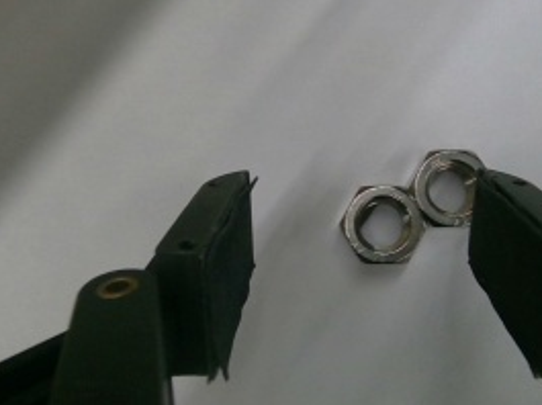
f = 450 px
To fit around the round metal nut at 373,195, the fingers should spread 2.2 cm.
